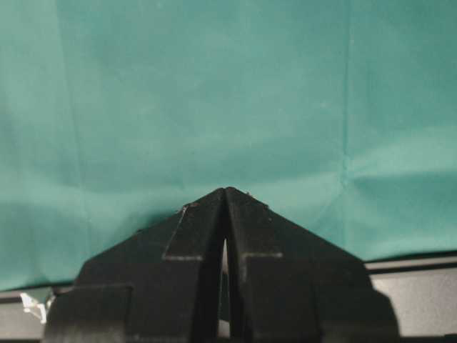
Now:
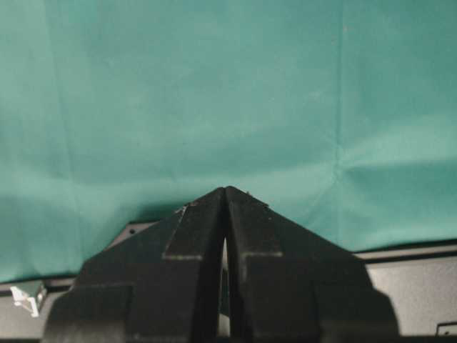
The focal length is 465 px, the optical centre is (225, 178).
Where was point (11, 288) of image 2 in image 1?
[21, 294]
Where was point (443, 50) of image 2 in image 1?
[449, 62]
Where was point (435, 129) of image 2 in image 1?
[442, 140]
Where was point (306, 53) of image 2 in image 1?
[313, 64]
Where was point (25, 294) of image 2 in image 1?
[34, 301]
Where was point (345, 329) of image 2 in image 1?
on the gripper
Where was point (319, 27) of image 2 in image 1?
[326, 39]
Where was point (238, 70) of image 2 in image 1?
[246, 81]
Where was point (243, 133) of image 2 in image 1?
[250, 143]
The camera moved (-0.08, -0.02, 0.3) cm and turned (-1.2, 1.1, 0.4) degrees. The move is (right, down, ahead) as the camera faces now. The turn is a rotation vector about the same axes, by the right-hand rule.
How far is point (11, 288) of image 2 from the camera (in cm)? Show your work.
Match in image 1: (21, 294)
Lens distortion: small
Corrected for the turn = (21, 294) rotated by (1.2, -1.1, -0.4) degrees = (12, 286)
Disparity in y = 286 − 288 = -2 px, too small to triangulate
Estimated depth ≈ 28.1 cm
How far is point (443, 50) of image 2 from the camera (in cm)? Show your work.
Match in image 1: (449, 62)
Lens distortion: small
Corrected for the turn = (449, 62) rotated by (1.2, -1.1, -0.4) degrees = (438, 51)
Disparity in x = 438 − 443 = -5 px, too small to triangulate
Estimated depth ≈ 24.7 cm
